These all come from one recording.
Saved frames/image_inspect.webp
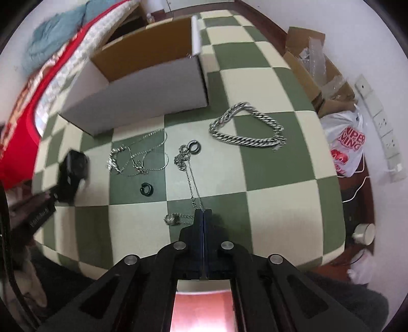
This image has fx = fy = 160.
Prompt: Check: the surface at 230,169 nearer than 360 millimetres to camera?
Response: Yes.

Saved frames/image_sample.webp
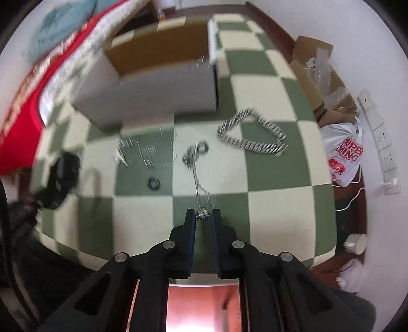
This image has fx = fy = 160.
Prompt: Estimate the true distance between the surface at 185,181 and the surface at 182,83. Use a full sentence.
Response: The 3D distance between the surface at 185,181 and the surface at 182,83 comes to 99 millimetres.

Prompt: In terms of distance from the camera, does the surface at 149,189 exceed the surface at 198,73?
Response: Yes.

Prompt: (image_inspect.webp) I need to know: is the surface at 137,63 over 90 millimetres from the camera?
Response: Yes.

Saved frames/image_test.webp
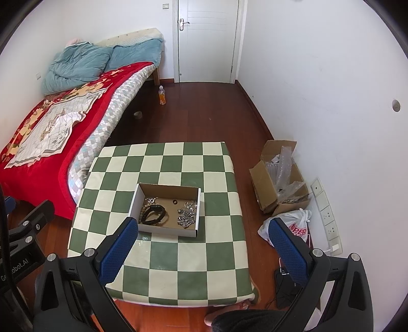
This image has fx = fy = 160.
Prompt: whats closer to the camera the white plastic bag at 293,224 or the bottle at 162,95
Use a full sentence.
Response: The nearer to the camera, of the white plastic bag at 293,224 and the bottle at 162,95, is the white plastic bag.

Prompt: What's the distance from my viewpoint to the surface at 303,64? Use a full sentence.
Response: Seen from the camera, the surface at 303,64 lies at a depth of 670 millimetres.

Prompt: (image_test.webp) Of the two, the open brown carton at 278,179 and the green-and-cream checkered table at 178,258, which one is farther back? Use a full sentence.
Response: Of the open brown carton at 278,179 and the green-and-cream checkered table at 178,258, the more distant from the viewpoint is the open brown carton.

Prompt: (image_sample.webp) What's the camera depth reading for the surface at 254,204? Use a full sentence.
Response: Looking through the camera, the surface at 254,204 is about 147 millimetres away.

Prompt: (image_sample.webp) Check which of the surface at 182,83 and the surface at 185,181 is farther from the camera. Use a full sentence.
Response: From the camera's viewpoint, the farther of the surface at 182,83 and the surface at 185,181 is the surface at 185,181.

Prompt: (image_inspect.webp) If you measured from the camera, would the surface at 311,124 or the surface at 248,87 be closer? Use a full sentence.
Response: Between the surface at 311,124 and the surface at 248,87, the one closer to the camera is the surface at 311,124.

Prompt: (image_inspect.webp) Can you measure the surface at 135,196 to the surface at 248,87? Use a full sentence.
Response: Going straight from the surface at 135,196 to the surface at 248,87 covers 180 millimetres.

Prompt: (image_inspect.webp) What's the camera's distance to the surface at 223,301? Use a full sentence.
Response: The surface at 223,301 sits 120 millimetres from the camera.

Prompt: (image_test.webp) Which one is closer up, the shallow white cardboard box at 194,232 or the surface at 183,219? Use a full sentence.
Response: Measured from the camera, the closer of the shallow white cardboard box at 194,232 and the surface at 183,219 is the shallow white cardboard box at 194,232.

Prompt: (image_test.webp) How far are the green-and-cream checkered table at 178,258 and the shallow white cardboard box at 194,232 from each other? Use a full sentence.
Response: Taking depth into account, the green-and-cream checkered table at 178,258 and the shallow white cardboard box at 194,232 are 89 millimetres apart.

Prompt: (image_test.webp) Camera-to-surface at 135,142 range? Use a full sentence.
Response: Judging by eye, the surface at 135,142 is 1277 millimetres from the camera.

